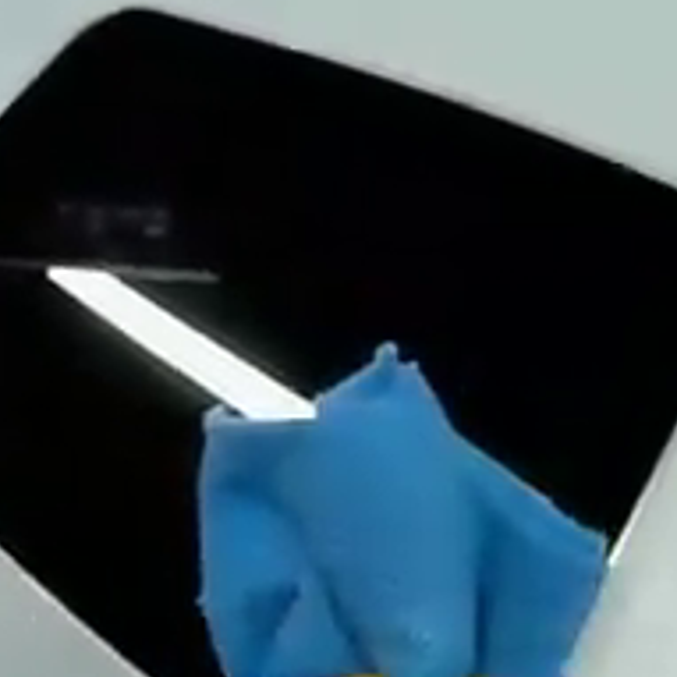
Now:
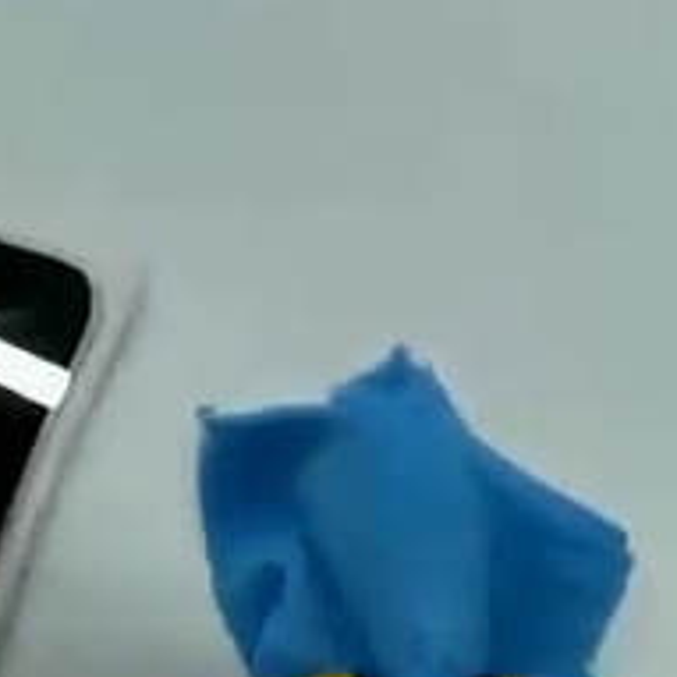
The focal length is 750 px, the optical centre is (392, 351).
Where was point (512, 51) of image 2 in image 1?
out of view
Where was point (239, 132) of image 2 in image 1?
out of view
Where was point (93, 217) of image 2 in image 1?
out of view
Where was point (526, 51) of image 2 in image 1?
out of view
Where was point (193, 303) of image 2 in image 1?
out of view
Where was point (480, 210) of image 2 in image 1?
out of view
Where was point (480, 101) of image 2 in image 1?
out of view
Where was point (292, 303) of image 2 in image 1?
out of view
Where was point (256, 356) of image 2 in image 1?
out of view
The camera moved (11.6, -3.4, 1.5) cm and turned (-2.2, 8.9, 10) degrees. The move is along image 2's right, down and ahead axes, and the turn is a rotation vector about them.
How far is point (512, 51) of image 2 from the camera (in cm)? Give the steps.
Match in image 1: out of view, so can't triangulate
Depth by eye ≈ 19.4 cm
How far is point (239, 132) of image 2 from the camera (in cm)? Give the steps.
Match in image 1: out of view, so can't triangulate
Depth by eye ≈ 18.7 cm
